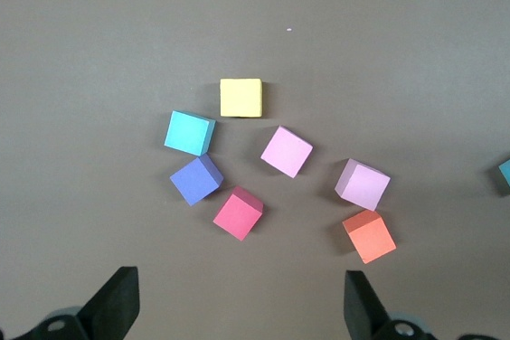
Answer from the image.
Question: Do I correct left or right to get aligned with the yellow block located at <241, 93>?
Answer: Left.

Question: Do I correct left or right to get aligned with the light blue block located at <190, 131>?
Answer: Left.

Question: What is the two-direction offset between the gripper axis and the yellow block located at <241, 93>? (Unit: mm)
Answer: 26 mm left; 126 mm up.

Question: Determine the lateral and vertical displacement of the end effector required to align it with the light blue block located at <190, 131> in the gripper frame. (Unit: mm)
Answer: 109 mm left; 66 mm up.

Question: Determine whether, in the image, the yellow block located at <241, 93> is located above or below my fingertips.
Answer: Above.

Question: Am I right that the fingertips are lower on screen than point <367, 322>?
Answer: No.

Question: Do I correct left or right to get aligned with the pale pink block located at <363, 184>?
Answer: Right.

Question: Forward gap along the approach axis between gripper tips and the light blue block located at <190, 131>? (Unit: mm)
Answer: 408 mm.

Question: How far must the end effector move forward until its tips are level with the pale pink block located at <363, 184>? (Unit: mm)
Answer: 404 mm.

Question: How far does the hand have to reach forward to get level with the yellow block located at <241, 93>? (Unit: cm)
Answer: 40.3 cm.

